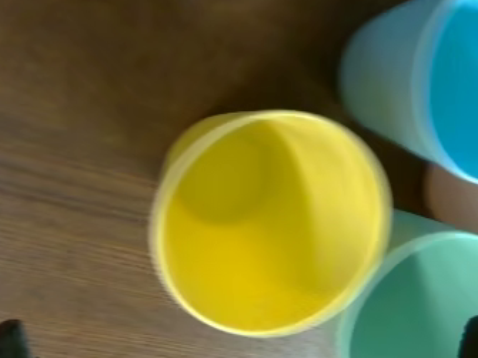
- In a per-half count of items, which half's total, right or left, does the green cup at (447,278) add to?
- Right.
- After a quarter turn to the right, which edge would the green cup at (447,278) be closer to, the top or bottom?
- Bottom.
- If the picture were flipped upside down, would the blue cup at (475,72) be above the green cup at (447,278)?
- No.
